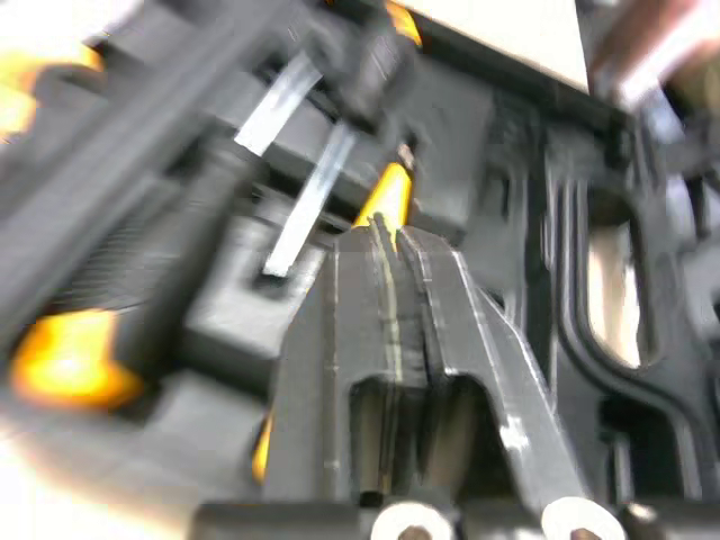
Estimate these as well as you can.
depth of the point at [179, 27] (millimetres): 187
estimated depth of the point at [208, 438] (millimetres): 105
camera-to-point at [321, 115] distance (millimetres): 181
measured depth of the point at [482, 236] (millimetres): 171
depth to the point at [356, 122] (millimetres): 184
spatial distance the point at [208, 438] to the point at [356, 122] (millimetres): 133
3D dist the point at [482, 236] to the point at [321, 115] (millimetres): 81
